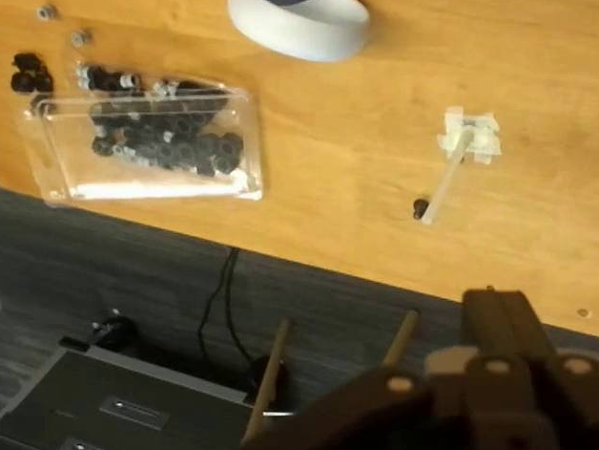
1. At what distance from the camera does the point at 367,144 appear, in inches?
22.8 in
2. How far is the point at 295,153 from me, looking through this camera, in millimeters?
620 mm
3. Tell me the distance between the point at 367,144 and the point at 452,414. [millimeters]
472 mm
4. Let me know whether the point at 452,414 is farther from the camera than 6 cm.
yes
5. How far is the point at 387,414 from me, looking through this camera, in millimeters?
110 mm
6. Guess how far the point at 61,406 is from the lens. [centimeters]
211.6 cm
